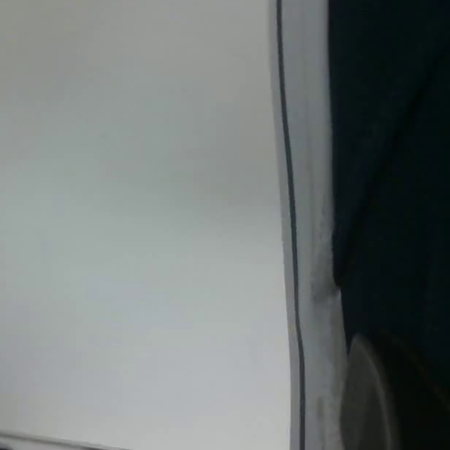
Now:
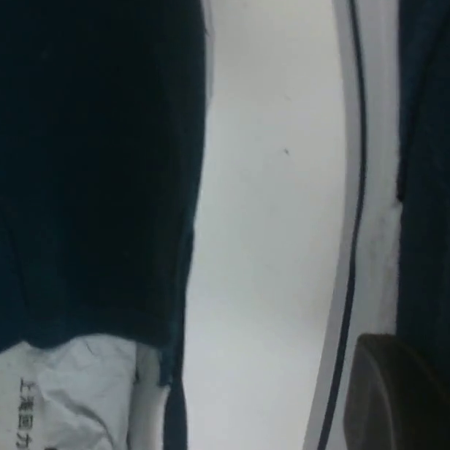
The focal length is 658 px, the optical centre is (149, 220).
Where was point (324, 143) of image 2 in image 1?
out of view
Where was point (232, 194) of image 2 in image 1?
out of view
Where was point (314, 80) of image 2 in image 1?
out of view
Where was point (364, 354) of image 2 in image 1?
on the gripper
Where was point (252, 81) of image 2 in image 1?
out of view
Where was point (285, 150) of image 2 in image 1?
out of view
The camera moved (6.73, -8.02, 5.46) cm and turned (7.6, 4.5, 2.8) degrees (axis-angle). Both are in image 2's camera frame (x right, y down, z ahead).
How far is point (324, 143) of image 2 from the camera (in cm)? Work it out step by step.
Match in image 1: out of view, so can't triangulate
Depth by eye: about 26.2 cm
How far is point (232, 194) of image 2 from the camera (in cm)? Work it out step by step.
Match in image 1: out of view, so can't triangulate
Depth by eye: about 25.3 cm
